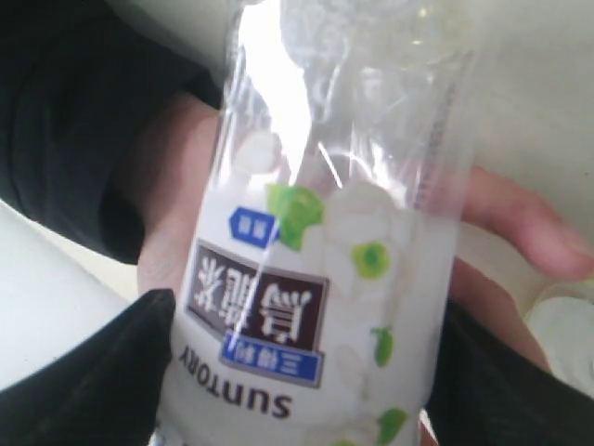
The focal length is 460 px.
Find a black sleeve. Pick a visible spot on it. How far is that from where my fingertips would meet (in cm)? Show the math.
Where the fingertips would meet: at (301, 324), depth ≈ 12.0 cm
Black sleeve: at (85, 81), depth ≈ 16.5 cm
Forward = object depth - fingertip depth = 16.5 - 12.0 = 4.5 cm
Right of the fingertips ≈ -7.7 cm
Down from the fingertips ≈ -7.5 cm
Straight-line distance = √(forward² + right² + down²) = √(4.5² + (-7.7)² + (-7.5)²) = 11.7 cm
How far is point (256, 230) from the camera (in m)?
0.080
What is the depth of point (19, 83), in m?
0.165
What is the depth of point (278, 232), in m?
0.078
